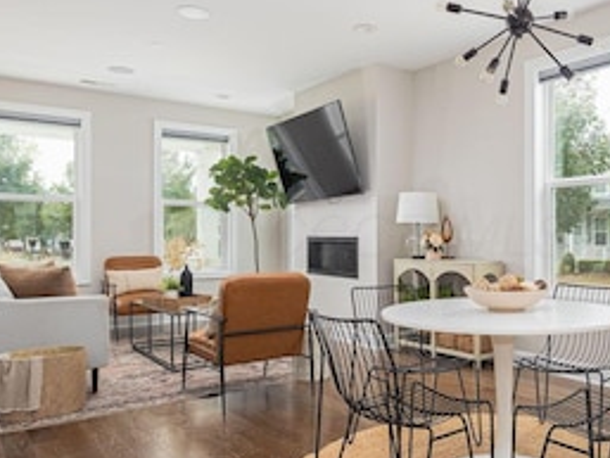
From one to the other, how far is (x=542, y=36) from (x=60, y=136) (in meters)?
5.30

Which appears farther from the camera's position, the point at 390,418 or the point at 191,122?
the point at 191,122

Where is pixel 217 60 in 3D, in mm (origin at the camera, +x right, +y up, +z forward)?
(-738, 1574, 5851)

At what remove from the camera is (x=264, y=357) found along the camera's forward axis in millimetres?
4021

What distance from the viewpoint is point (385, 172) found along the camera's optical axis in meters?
5.66

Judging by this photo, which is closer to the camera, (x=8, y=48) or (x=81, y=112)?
(x=8, y=48)

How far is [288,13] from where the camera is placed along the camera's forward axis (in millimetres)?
4509

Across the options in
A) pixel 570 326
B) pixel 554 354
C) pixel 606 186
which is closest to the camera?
pixel 570 326

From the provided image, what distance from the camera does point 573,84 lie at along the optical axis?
13.9 ft

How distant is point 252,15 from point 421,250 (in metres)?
2.45

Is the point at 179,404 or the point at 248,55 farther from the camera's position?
the point at 248,55

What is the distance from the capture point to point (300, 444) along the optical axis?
3081mm

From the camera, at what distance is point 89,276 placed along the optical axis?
716 cm

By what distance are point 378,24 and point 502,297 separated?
3.02 meters

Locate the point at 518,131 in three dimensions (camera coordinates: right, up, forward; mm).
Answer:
(1744, 784, 4553)

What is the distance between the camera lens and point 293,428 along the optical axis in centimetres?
336

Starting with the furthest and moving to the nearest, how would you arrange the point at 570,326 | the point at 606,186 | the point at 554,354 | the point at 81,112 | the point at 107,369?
1. the point at 81,112
2. the point at 107,369
3. the point at 606,186
4. the point at 554,354
5. the point at 570,326

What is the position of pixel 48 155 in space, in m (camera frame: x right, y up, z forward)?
(-2.66, 0.80, 7.16)

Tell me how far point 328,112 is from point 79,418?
343 cm

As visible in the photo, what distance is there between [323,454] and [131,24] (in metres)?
3.65

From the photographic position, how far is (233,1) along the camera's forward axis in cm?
434

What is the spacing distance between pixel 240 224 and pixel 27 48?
124 inches

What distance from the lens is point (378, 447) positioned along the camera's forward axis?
2.97 m
